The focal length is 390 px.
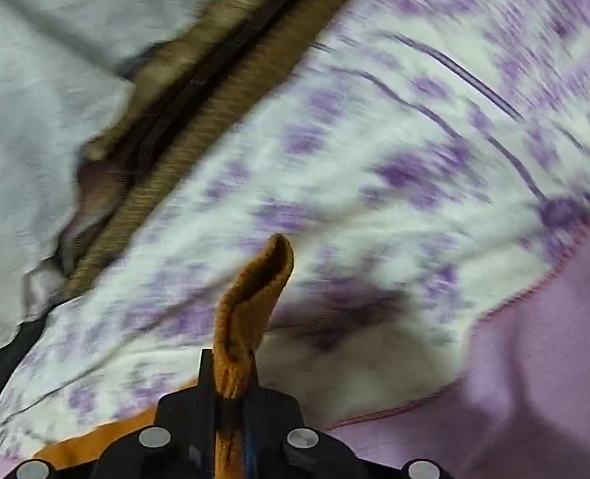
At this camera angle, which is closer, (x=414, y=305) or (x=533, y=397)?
(x=533, y=397)

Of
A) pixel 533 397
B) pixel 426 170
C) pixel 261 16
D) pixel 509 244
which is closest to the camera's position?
pixel 533 397

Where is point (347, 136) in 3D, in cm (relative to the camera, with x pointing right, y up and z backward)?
(2.6, 5.0, -18.5)

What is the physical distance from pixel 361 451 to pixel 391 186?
10.4 centimetres

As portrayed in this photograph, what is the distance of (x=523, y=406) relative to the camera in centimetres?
8.9

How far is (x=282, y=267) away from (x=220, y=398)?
45 mm

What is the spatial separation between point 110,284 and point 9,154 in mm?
248

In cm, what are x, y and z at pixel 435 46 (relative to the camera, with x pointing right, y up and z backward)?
(7.5, 9.8, -17.6)

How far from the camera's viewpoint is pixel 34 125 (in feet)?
1.22

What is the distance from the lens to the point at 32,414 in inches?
12.37

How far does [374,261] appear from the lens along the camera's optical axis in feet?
0.52

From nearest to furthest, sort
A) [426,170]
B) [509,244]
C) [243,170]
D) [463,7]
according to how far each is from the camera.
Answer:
1. [509,244]
2. [426,170]
3. [463,7]
4. [243,170]

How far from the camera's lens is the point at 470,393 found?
103 millimetres

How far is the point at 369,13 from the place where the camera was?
242mm

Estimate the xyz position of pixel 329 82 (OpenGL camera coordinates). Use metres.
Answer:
(0.024, 0.095, -0.226)

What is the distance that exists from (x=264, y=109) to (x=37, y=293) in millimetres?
455

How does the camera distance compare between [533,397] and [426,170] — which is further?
[426,170]

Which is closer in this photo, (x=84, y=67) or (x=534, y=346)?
(x=534, y=346)

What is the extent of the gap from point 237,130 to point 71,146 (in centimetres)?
23.3

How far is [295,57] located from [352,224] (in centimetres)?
31.3

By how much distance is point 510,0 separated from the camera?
15.7 cm

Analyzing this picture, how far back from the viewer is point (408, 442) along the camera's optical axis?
10.7cm

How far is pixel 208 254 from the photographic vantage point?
0.21 meters
